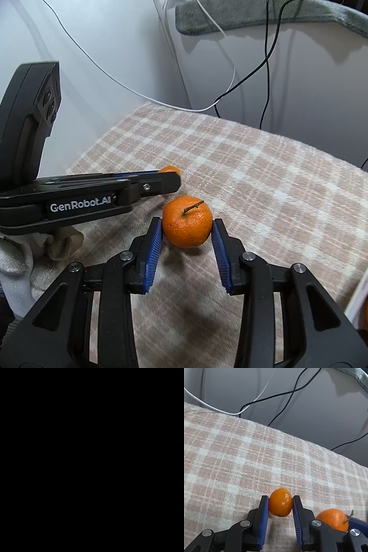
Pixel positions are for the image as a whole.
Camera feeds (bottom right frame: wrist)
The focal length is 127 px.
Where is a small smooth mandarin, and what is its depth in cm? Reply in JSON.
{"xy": [281, 505], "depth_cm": 11.6}
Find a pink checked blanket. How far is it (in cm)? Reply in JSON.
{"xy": [210, 461], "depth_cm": 13.1}
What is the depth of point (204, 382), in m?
0.238
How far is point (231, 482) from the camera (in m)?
0.131
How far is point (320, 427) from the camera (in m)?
0.383
